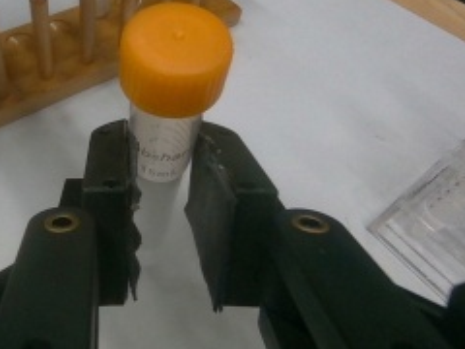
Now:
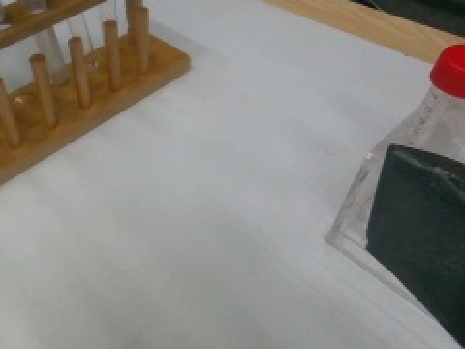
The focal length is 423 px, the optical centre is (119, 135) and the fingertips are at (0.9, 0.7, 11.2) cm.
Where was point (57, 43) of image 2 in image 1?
out of view
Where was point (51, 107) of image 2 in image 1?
[91, 39]
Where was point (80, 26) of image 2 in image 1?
out of view
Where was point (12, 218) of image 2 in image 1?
[34, 154]
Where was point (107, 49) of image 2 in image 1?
out of view
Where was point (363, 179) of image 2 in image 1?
[437, 175]
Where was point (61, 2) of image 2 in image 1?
out of view
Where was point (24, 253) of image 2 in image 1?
[44, 193]
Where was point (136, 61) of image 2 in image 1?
[185, 4]
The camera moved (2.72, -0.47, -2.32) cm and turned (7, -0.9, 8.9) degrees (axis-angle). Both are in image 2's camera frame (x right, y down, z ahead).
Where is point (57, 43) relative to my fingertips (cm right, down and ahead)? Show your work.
Same point in image 1: out of view, so can't triangulate
Estimated depth ≈ 31.2 cm
Right of the camera = (x - centre x) × depth / focal length = (57 - 119) × 31.2 / 423 = -4.6 cm
Down from the camera = (y - centre y) × depth / focal length = (43 - 135) × 31.2 / 423 = -6.8 cm
Offset = (right, down, depth) - fingertips = (-4.6, -6.8, 31.2) - (0.9, 0.7, 11.2) = (-5.5, -7.5, 20.0) cm
Would closing now pinch that exact spot? no
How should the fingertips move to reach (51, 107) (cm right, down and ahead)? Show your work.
Same point in image 1: (91, 39)
Lens distortion: small
Corrected for the turn = (91, 39) rotated by (-7, 0.9, -8.9) degrees = (88, 97)
Shift in x = 88 - 51 = 37 px
Pixels from centre = 88 - 119 = -31 px
Depth = (focal length × move right - pixels from centre × move ahead) / shift = (423 × 2.72 - (-31) × (-2.32)) / 37 = (1150.56 - 71.92) / 37 = 1078.64 / 37 = 29.2 cm
Right of the camera = (x - centre x) × depth / focal length = (51 - 119) × 29.2 / 423 = -4.7 cm
Down from the camera = (y - centre y) × depth / focal length = (107 - 135) × 29.2 / 423 = -1.9 cm
Offset = (right, down, depth) - fingertips = (-4.7, -1.9, 29.2) - (0.9, 0.7, 11.2) = (-5.6, -2.6, 18.0) cm
Would closing now pinch that exact spot? no
